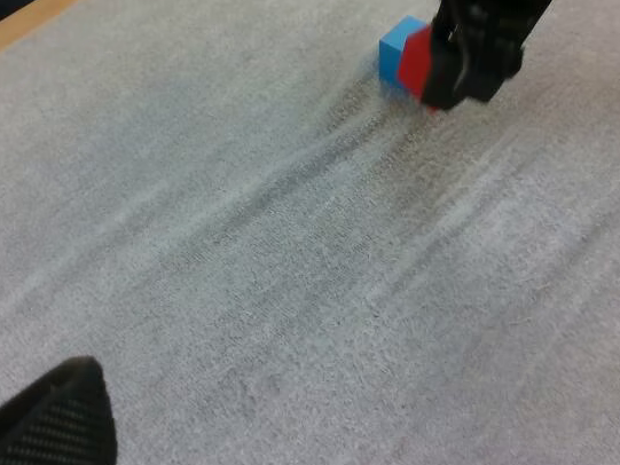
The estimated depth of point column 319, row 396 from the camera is 0.44 m.
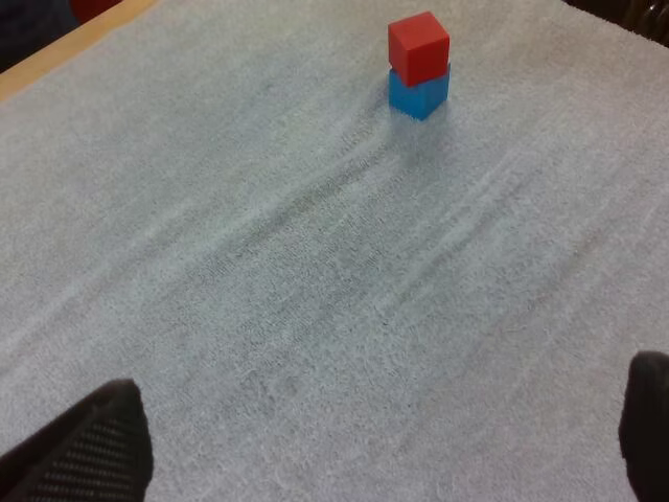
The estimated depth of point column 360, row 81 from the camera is 0.62 m.
